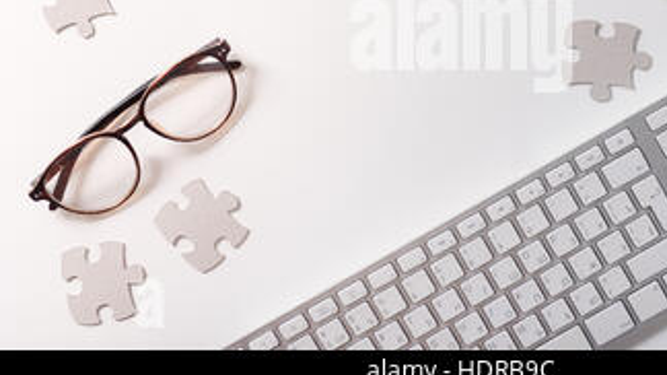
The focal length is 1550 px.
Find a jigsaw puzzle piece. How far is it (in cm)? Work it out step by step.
Location: (202, 225)
Edges: (169, 202), (239, 246)
Size in the image = √((239 − 169)² + (246 − 202)²) = 83 px
Actual size ≈ 4.7 cm
Distance = focal length × actual size ÷ size in the image = 1550 × 4.7 ÷ 83 = 87.8 cm
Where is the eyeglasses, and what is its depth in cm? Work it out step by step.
Location: (161, 114)
Edges: (48, 202), (239, 62)
Size in the image = √((239 − 48)² + (202 − 62)²) = 237 px
Actual size ≈ 13.7 cm
Distance = focal length × actual size ÷ size in the image = 1550 × 13.7 ÷ 237 = 89.6 cm
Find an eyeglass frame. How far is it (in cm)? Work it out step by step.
Location: (136, 118)
Edges: (33, 200), (229, 52)
Size in the image = √((229 − 33)² + (200 − 52)²) = 246 px
Actual size ≈ 14.0 cm
Distance = focal length × actual size ÷ size in the image = 1550 × 14.0 ÷ 246 = 88.2 cm
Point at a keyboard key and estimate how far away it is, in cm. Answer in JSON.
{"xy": [661, 256], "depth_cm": 85.8}
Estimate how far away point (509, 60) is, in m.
0.886
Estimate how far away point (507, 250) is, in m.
0.866
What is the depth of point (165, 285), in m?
0.891
